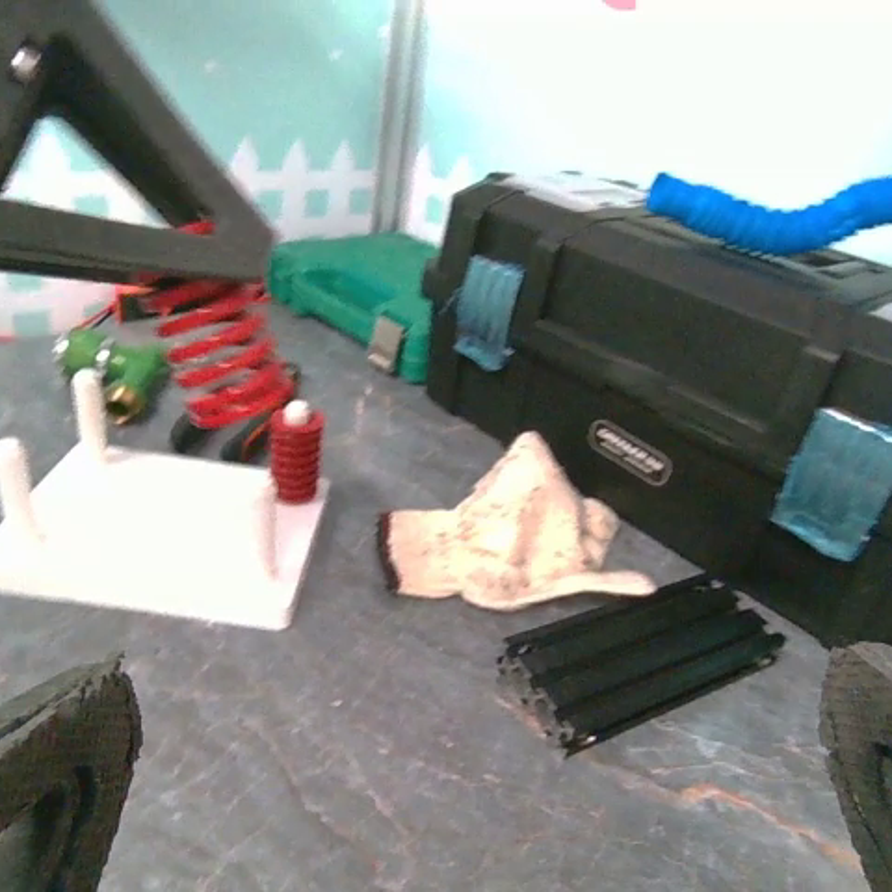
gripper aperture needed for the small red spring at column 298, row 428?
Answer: 1.1 in
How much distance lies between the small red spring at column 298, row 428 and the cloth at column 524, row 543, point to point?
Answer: 5.6 in
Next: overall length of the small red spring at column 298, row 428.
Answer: 2.4 in
